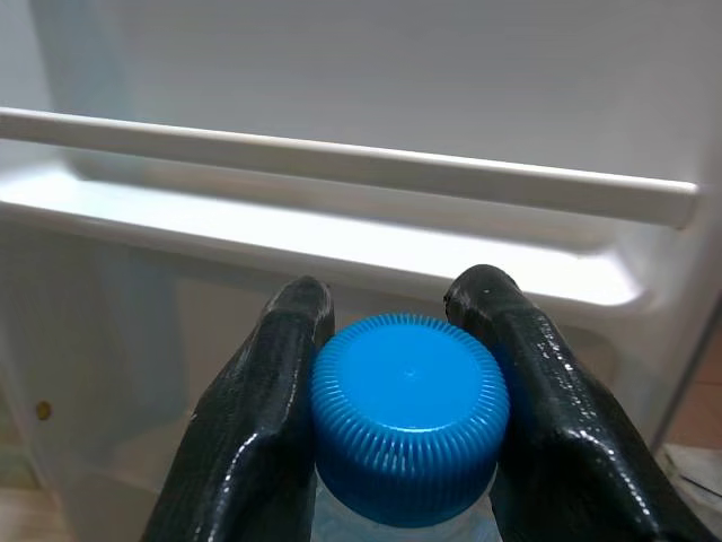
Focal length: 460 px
Tell me by how much the spot at (52, 63) is farther from the camera than the spot at (482, 431). Measure in millimetres. Number only.
189

is the spot at (494, 393) more distant from the lens than the spot at (27, 381)
no

Camera distance of the spot at (32, 425)? Measure in millimetres. Number only.
330

